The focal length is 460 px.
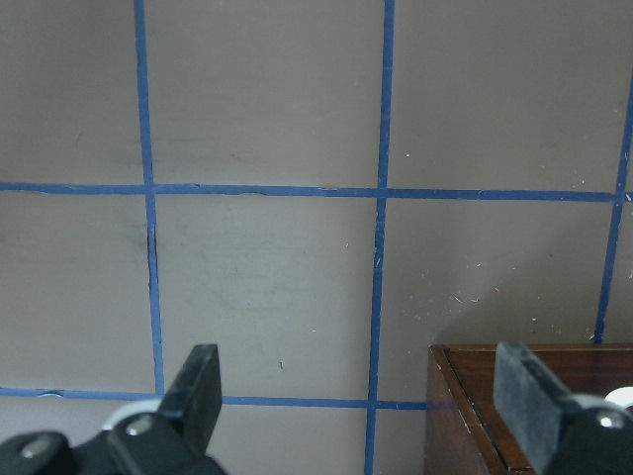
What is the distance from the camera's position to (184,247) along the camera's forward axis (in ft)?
1.575

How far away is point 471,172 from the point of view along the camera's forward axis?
1.505 ft

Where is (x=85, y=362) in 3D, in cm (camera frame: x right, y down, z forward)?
(-26.3, 13.9, 50.8)

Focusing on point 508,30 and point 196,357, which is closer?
point 196,357

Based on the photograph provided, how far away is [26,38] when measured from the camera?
0.444 meters

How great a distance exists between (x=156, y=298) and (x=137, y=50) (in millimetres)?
249

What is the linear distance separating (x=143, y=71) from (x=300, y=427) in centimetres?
40.7

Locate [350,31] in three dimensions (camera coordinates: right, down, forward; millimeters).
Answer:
(25, -194, 436)

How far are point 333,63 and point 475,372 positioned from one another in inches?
12.64

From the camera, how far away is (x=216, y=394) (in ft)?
0.455

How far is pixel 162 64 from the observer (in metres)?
0.446

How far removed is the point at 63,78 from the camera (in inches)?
17.73

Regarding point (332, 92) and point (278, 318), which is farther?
point (278, 318)

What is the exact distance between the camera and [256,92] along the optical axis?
44.9cm

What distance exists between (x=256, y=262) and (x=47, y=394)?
285mm

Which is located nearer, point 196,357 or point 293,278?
point 196,357

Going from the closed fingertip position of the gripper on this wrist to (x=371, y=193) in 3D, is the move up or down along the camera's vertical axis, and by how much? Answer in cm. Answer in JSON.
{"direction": "up", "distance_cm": 8.2}

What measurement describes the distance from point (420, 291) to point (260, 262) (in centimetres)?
17.0

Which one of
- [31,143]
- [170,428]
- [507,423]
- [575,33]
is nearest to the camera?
[170,428]

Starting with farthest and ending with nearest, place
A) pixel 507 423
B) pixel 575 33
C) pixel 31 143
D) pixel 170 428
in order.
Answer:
pixel 31 143 > pixel 575 33 > pixel 507 423 > pixel 170 428

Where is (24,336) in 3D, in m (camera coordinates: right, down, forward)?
(-0.329, 0.110, 0.504)

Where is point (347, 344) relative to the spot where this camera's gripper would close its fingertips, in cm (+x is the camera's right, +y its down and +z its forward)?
(1.4, 7.8, 33.7)

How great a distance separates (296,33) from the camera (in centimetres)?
43.7

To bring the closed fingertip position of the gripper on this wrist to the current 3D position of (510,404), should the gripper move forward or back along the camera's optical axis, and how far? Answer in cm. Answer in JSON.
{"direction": "back", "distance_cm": 2.9}

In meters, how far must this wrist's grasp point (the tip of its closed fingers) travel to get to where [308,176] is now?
0.321

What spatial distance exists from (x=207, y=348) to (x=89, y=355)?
43.8 centimetres

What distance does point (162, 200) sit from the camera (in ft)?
1.545
